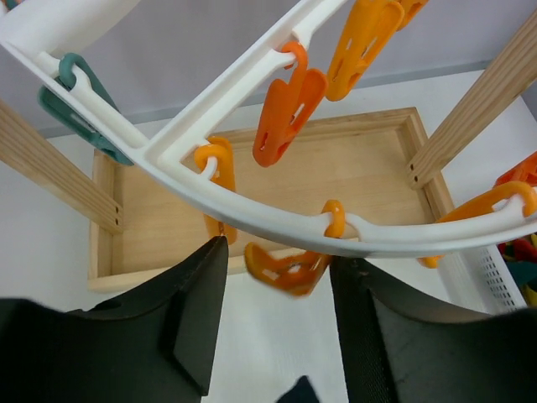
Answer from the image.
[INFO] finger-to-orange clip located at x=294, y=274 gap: 19 mm
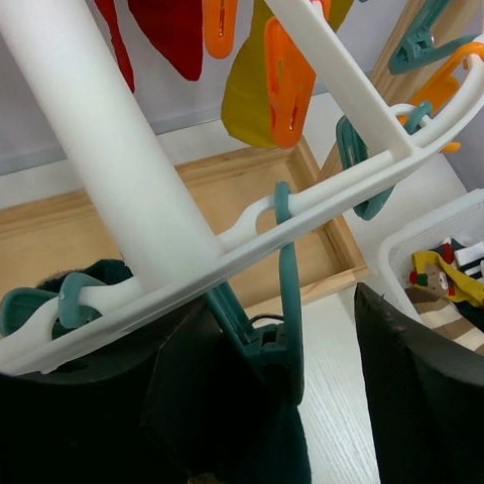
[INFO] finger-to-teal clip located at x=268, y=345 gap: 25 mm
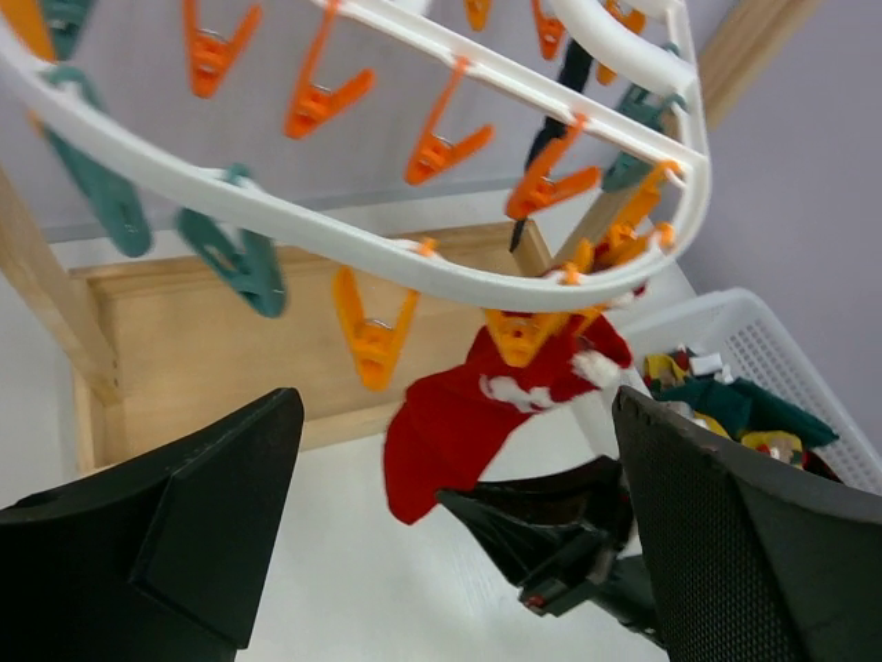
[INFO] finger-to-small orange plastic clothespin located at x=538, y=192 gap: 170 mm
